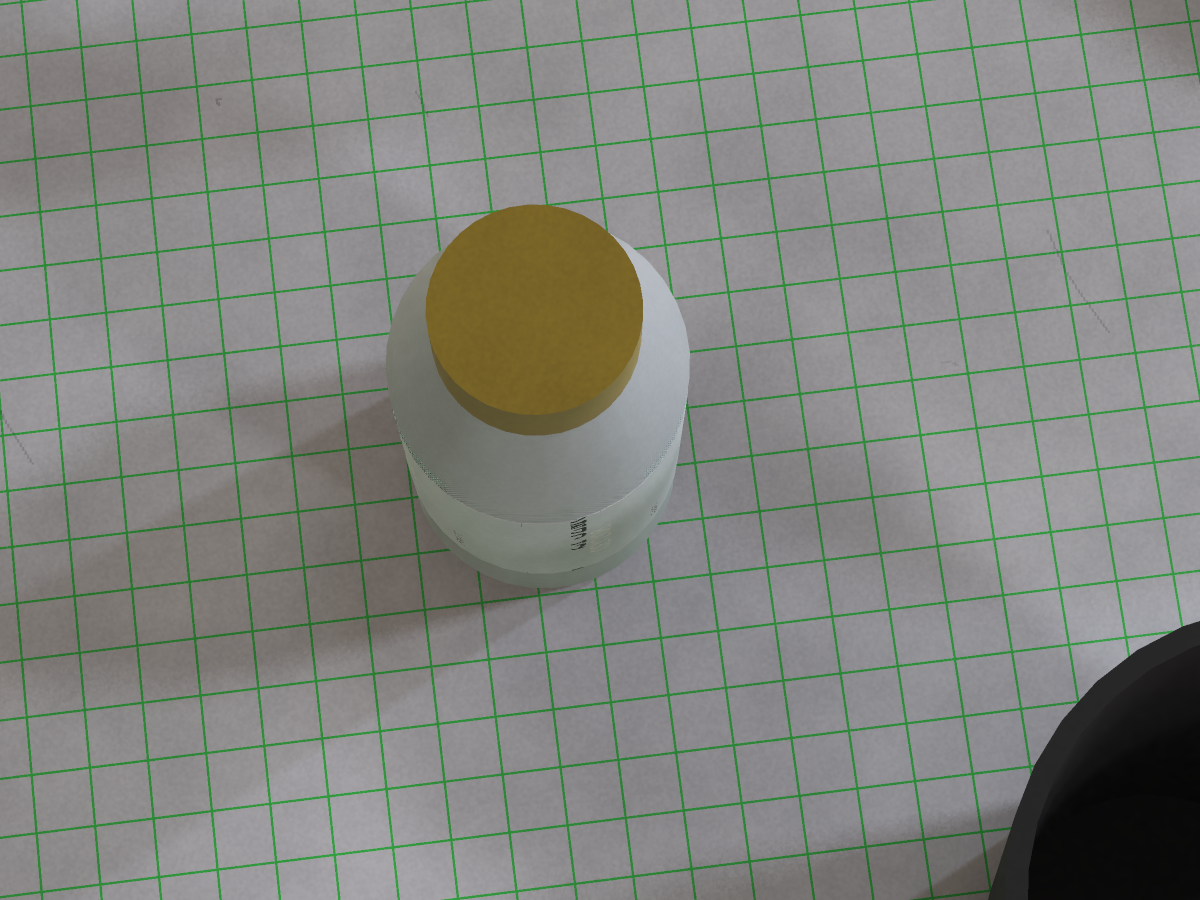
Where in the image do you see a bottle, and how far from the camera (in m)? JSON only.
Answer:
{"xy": [539, 395], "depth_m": 0.396}

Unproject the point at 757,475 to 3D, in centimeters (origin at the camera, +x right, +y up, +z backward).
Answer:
(2.7, -0.4, -49.4)

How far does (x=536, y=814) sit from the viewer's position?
1.580 feet

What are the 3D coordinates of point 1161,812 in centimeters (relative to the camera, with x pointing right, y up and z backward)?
(9.3, -6.0, -47.8)

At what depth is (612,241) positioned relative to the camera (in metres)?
0.40

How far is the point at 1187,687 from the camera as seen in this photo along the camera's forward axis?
405mm

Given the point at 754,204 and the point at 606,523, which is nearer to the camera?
the point at 606,523

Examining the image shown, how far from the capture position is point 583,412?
15.80 inches

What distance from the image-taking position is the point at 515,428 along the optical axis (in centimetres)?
40.5

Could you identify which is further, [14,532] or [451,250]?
[14,532]

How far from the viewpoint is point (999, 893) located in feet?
1.29

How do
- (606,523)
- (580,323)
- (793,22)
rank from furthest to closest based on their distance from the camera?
(793,22) > (606,523) > (580,323)

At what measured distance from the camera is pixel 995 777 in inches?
19.03

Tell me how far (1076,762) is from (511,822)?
0.11 meters

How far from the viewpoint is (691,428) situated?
496 mm

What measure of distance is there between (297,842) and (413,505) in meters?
0.06

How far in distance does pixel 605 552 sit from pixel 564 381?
0.257 feet

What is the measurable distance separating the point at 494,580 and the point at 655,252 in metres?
0.06
